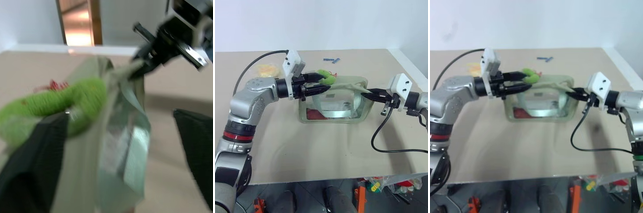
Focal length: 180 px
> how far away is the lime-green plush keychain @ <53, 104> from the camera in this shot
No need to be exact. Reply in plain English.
In camera coordinates, the lime-green plush keychain @ <53, 104> has a depth of 0.13m.
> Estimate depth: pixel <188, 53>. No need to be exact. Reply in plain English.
In this image, the depth of pixel <188, 53> is roughly 0.22m.
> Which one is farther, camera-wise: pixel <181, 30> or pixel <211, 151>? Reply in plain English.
Checking pixel <181, 30> against pixel <211, 151>, the farther from the camera turns out to be pixel <181, 30>.
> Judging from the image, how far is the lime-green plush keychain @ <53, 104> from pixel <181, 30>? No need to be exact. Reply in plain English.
The actual distance between the lime-green plush keychain @ <53, 104> and pixel <181, 30> is close to 0.19m.
